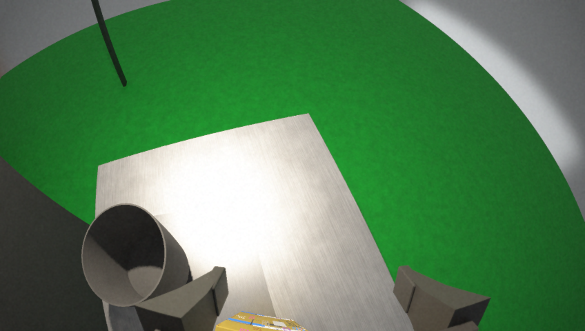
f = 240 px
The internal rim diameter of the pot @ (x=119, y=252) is 13.1 centimeters.
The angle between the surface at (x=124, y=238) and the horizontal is 85 degrees.
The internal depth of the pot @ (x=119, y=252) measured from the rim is 11.7 centimeters.
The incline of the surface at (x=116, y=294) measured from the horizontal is 87 degrees.
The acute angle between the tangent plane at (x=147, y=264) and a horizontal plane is 0 degrees.
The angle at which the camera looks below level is 57 degrees.
